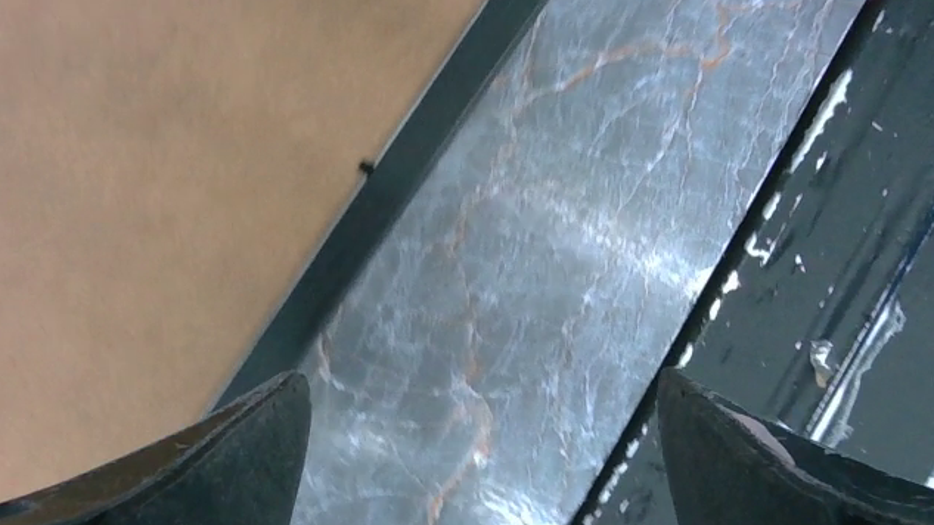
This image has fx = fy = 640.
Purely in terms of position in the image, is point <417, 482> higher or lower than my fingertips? Lower.
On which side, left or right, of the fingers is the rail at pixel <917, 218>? Right.
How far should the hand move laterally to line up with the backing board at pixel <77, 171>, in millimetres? 137 mm left.
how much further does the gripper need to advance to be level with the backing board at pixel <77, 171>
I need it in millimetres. 92 mm.
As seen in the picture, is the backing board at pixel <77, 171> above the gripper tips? Yes.
